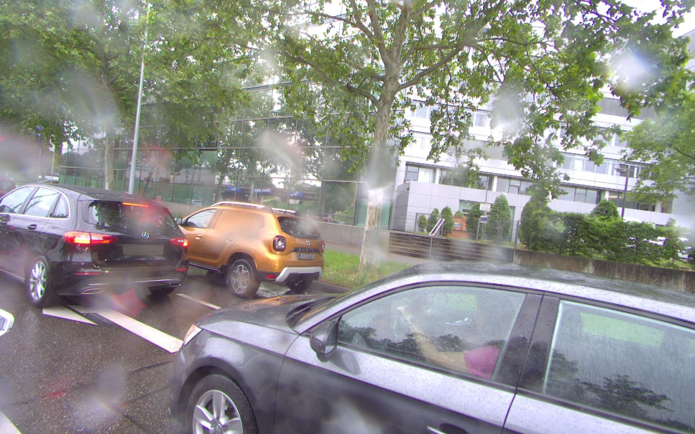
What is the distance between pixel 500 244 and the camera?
1848 cm

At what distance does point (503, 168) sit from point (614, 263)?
3247cm

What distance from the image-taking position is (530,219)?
55.5 ft

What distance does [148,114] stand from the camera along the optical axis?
850 inches

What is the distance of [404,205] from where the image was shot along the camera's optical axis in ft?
128

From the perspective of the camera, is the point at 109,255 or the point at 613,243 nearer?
the point at 109,255

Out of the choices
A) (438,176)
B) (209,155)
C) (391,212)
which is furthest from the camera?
(438,176)

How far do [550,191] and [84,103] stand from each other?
19957 mm

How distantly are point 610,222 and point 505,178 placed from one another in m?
30.9

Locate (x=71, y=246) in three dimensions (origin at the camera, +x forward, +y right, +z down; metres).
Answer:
(4.26, -3.31, 0.23)

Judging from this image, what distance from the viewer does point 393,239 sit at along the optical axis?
20111mm

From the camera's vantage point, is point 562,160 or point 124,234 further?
point 562,160

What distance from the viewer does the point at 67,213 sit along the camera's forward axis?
4.50m

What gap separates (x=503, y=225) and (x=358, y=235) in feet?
26.5

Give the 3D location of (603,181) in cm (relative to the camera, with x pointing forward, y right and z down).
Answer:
(4540, 3240, -558)

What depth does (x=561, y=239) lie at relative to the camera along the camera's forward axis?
605 inches

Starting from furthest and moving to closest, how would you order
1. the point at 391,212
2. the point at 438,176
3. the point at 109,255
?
1. the point at 438,176
2. the point at 391,212
3. the point at 109,255

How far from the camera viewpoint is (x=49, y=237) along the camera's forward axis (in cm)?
424

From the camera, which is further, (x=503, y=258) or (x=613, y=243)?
(x=503, y=258)

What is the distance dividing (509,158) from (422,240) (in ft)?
35.4

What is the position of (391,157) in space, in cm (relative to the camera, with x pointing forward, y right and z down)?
(1324, 155, -248)

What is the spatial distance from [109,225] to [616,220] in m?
17.0

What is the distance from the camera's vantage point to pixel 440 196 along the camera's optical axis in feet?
124
